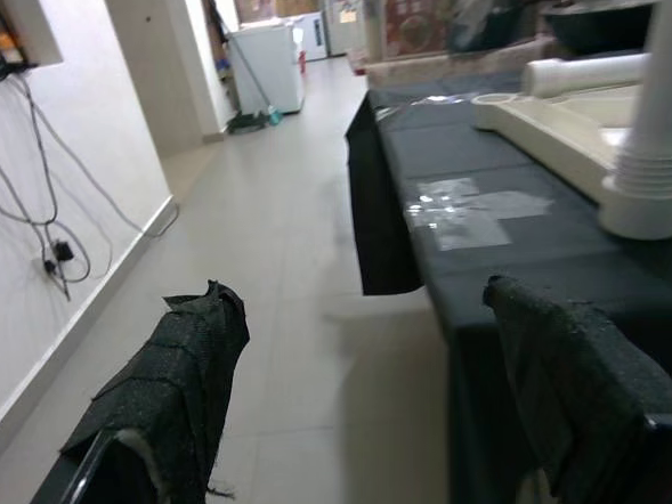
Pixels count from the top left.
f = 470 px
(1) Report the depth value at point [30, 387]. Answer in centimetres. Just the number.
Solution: 127.2
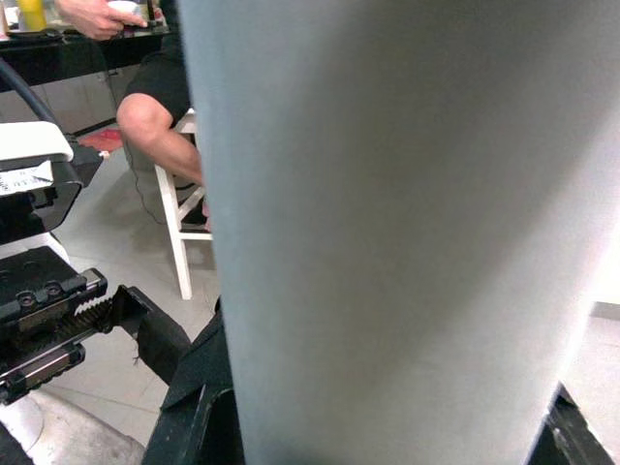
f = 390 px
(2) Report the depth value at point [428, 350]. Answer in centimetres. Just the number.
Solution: 4.9
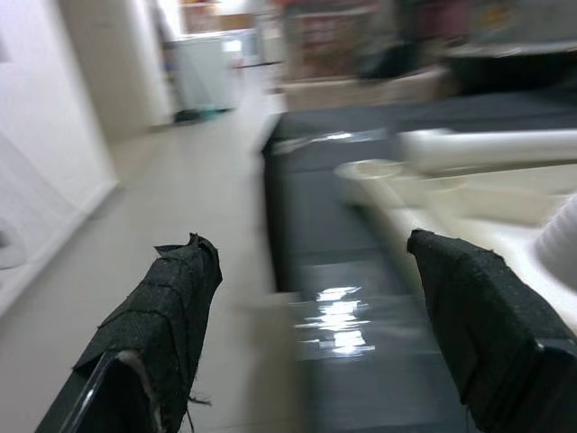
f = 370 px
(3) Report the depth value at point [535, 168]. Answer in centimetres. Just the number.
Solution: 39.2
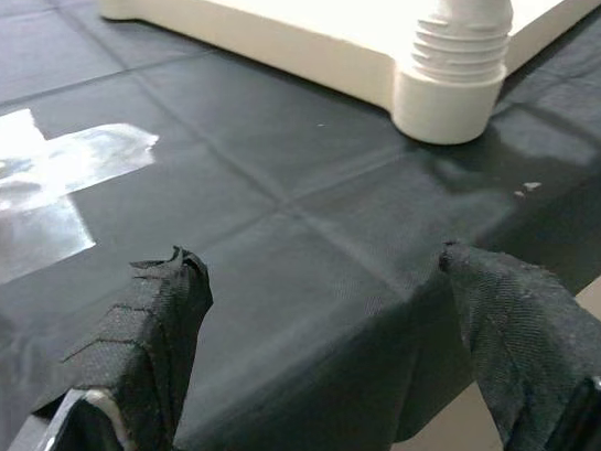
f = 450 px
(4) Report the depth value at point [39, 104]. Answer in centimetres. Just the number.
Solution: 28.4
